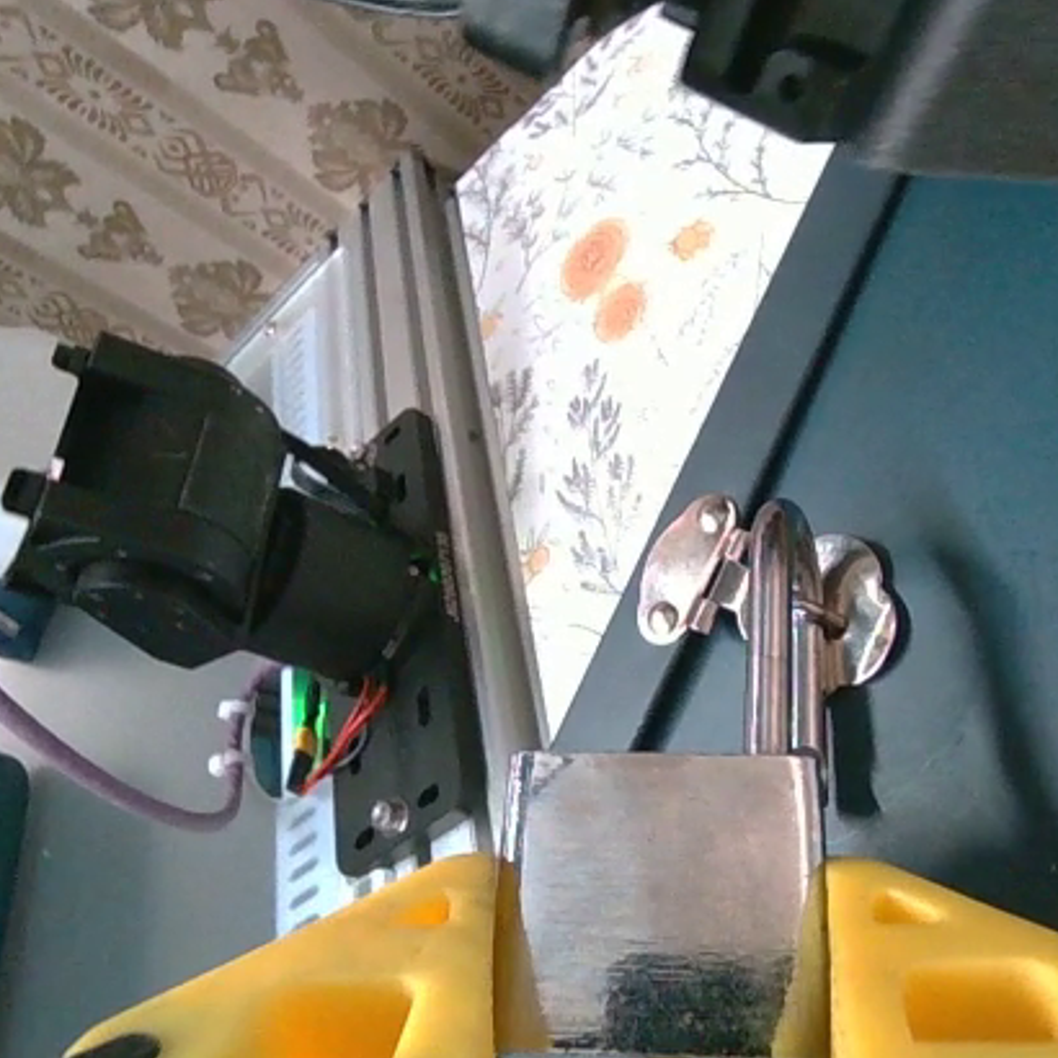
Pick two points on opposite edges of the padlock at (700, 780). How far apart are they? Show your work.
True size ~ 2.7 cm
Endpoints: (512, 780), (821, 780)
Size in pixels = 821 - 512 = 309 px
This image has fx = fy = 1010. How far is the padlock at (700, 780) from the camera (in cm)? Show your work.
Depth = focal length * true size / size in pixels = 1010 * 2.7 / 309 = 8.8 cm
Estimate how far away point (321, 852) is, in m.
0.391
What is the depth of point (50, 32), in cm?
50.9
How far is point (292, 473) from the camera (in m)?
0.410
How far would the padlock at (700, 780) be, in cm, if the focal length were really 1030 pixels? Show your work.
Depth = focal length * true size / size in pixels = 1030 * 2.7 / 309 = 9.0 cm
